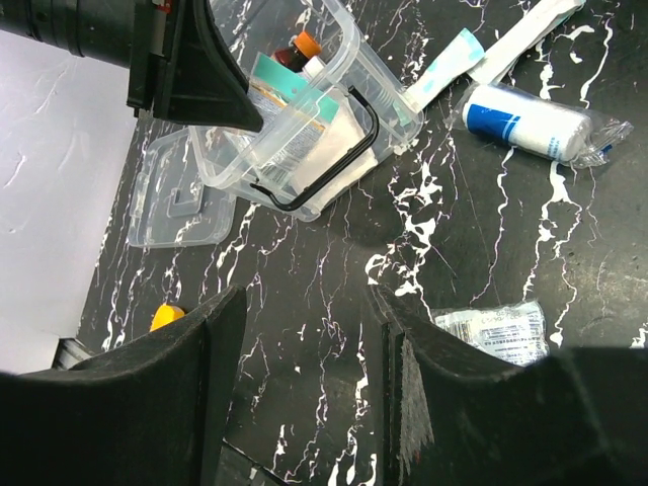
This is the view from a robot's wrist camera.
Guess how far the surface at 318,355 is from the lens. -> 36.3 centimetres
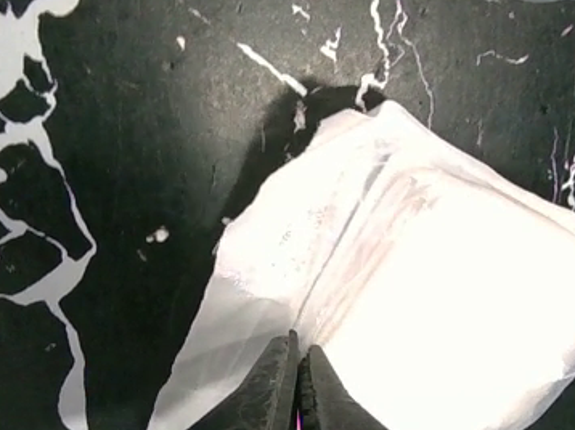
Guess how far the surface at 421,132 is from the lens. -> 13.8 centimetres
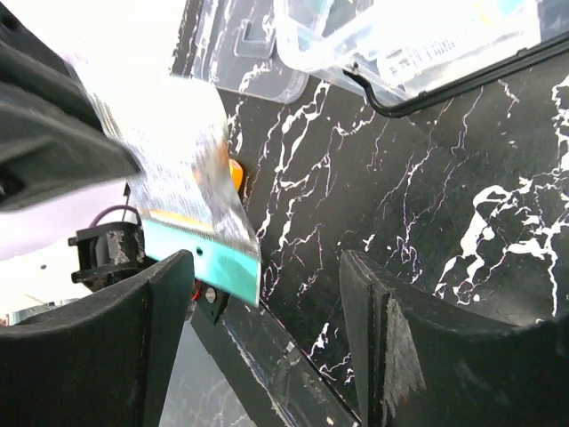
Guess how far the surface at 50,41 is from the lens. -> 52.6 centimetres
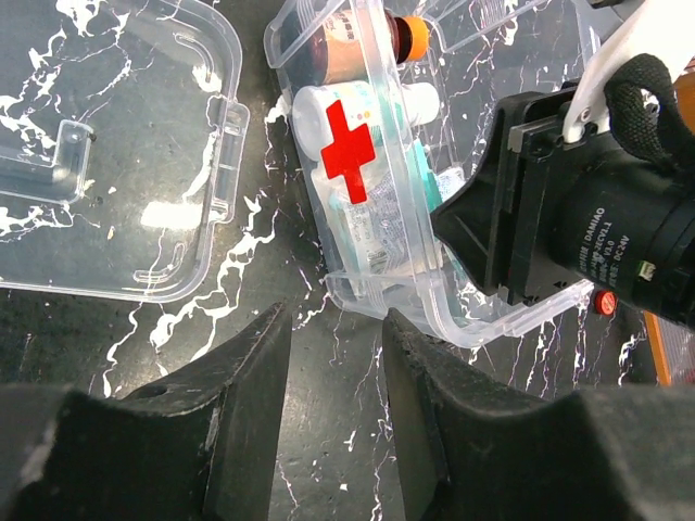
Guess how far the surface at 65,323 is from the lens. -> 22.9 centimetres
